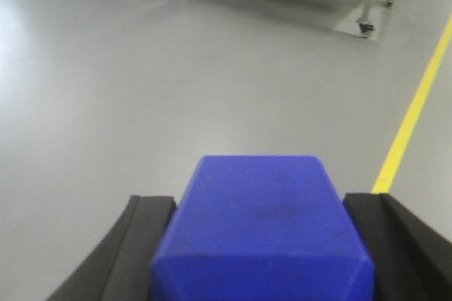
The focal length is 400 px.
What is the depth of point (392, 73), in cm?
212.0
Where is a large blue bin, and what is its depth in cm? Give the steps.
Pixel: (262, 243)
Opposite edges: (163, 238), (359, 238)
Size in the image = 359 - 163 = 196 px
True size ≈ 4.1 cm
Depth = focal length * true size / size in the image = 400 * 4.1 / 196 = 8.4 cm
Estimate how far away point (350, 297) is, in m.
0.074
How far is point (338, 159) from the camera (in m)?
1.568
